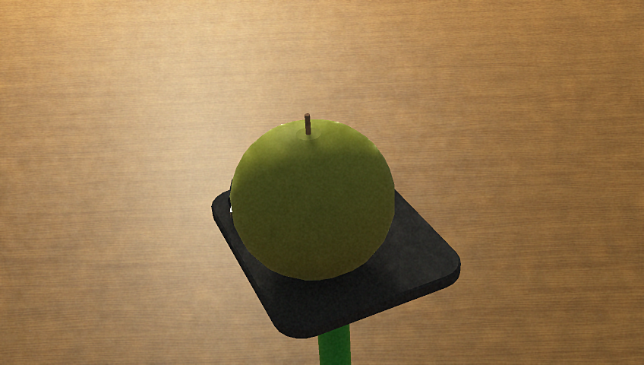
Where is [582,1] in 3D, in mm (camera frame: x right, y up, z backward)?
(421, 292, -1185)

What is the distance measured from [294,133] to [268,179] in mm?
28

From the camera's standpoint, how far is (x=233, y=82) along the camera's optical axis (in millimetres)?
1006

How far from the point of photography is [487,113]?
2.961 ft

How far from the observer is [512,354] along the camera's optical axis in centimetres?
58.4

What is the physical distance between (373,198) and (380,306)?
0.192ft

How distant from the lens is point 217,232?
73.3 cm

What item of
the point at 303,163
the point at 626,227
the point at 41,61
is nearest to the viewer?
the point at 303,163

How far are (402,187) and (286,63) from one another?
1.139 ft

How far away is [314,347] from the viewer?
1.969 feet

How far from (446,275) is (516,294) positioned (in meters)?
0.29

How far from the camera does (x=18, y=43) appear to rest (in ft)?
3.79

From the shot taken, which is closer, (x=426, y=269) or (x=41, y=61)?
(x=426, y=269)

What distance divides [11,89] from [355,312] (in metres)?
0.83

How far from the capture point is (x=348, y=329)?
1.461 ft

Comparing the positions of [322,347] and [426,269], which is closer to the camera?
[426,269]

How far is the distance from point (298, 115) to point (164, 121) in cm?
17.0

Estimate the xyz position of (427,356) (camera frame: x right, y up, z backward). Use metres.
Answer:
(0.084, -0.139, -0.587)

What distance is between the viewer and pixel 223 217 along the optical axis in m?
0.42

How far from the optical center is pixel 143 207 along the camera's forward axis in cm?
77.4

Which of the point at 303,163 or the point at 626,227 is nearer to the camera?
the point at 303,163

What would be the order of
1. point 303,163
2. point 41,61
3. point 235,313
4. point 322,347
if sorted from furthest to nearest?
1. point 41,61
2. point 235,313
3. point 322,347
4. point 303,163

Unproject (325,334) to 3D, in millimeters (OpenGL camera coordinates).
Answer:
(2, -92, -440)
